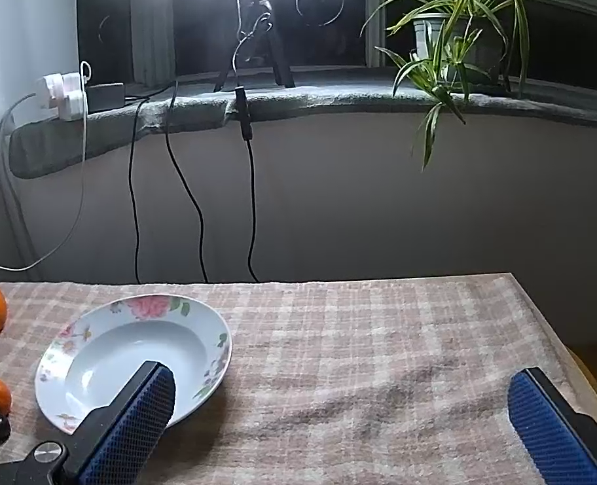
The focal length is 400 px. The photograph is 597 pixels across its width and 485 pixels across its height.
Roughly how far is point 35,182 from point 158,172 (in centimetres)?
25.2

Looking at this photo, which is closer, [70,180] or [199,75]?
[70,180]

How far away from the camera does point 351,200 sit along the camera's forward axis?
555mm

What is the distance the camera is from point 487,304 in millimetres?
392

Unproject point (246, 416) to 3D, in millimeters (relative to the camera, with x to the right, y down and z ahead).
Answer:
(-42, 132, 288)

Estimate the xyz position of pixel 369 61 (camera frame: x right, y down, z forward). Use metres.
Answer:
(0.214, -0.575, 1.179)

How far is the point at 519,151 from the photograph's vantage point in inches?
19.85

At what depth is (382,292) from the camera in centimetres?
43.1

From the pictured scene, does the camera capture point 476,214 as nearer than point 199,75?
Yes

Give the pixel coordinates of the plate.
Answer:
(133, 357)

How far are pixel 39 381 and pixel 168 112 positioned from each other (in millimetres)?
383

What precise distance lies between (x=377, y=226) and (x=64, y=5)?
85.1cm

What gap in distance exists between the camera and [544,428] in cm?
7.7

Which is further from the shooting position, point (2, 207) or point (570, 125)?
point (2, 207)

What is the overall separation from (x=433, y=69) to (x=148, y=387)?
1.349 ft

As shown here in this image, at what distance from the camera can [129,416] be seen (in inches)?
3.25

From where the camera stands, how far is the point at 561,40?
1048 millimetres

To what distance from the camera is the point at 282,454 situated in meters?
0.254

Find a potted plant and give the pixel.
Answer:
(457, 31)
